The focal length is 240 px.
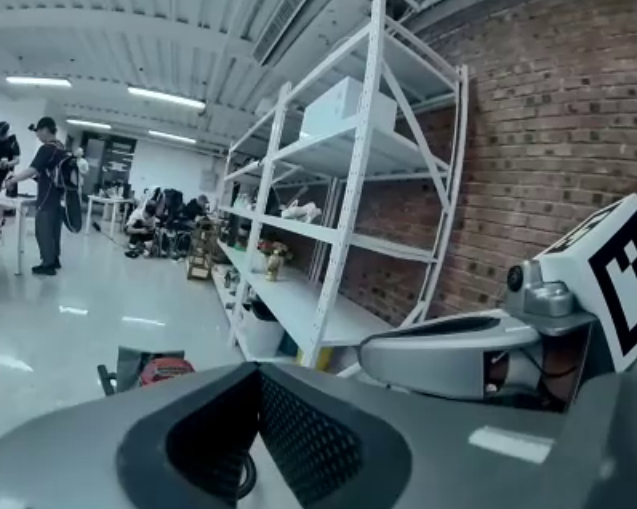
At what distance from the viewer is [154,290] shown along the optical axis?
2.158 m

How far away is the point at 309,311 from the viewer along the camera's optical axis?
125.2 cm

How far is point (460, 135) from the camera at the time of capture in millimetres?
1060

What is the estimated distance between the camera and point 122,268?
238.3 cm

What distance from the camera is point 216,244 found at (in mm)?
3107

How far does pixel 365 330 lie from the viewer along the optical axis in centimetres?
115.7

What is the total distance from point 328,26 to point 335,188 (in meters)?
1.278

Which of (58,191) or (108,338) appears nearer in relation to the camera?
(108,338)

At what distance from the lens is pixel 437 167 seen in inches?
43.88

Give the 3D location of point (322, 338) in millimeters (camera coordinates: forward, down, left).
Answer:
(946, 331, -23)

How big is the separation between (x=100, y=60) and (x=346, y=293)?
446.5cm

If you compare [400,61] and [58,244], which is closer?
[400,61]

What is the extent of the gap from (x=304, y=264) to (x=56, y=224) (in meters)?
2.579

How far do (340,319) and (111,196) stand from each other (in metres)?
5.052

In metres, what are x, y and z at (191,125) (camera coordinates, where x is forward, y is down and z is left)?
(4.392, -2.870, 2.663)

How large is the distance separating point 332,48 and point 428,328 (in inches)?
93.60

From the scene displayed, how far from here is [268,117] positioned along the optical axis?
178.1cm

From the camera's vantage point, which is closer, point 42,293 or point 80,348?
point 80,348

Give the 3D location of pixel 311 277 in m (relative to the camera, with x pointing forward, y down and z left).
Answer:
(1.976, 0.188, 0.056)

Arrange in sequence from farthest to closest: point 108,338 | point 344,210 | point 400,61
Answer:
point 108,338, point 400,61, point 344,210

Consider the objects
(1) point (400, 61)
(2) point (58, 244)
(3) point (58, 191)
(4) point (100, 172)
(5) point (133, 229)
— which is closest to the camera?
(1) point (400, 61)

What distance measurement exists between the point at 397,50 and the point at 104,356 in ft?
7.270

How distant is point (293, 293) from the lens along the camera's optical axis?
4.830 ft
